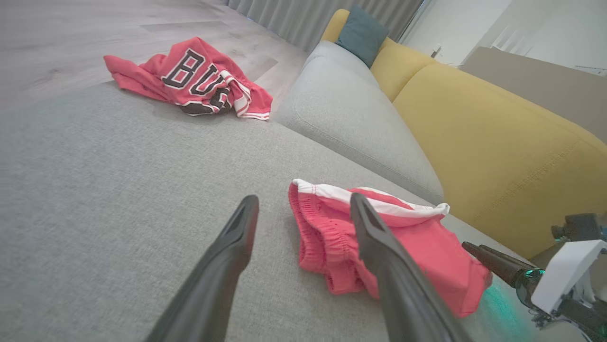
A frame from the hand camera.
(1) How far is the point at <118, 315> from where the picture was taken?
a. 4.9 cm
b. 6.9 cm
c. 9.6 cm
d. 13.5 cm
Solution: d. 13.5 cm
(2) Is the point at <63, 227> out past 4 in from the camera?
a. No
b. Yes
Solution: b. Yes
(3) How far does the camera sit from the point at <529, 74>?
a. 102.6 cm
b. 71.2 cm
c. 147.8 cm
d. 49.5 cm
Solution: a. 102.6 cm
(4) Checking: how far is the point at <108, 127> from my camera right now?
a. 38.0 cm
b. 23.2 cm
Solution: b. 23.2 cm
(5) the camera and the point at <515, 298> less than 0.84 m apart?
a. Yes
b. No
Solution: a. Yes
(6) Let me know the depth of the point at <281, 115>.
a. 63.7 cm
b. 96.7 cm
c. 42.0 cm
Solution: a. 63.7 cm
